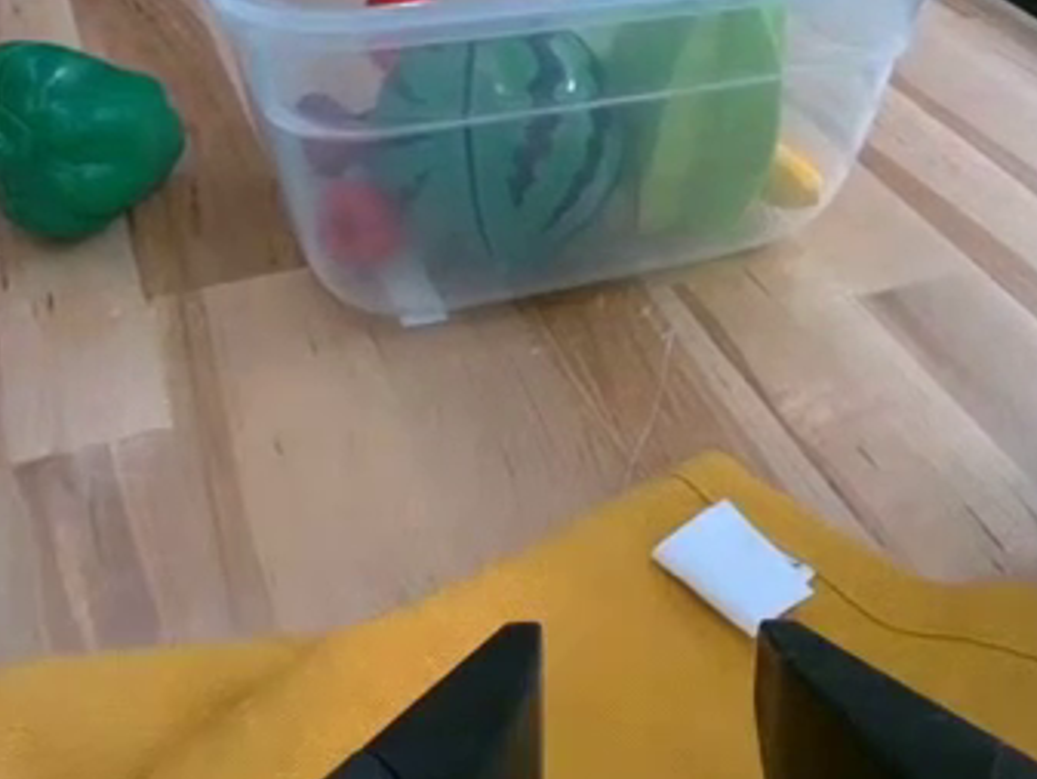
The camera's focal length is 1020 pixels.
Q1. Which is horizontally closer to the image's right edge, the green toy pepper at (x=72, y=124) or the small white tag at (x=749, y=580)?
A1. the small white tag

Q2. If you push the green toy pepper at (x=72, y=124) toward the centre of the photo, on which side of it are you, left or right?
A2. left

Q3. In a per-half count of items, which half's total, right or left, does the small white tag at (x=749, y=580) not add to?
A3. left

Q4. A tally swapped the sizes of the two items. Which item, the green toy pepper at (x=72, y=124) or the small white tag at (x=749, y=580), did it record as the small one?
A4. the green toy pepper

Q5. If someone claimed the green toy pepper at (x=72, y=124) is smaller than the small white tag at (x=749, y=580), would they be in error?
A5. yes

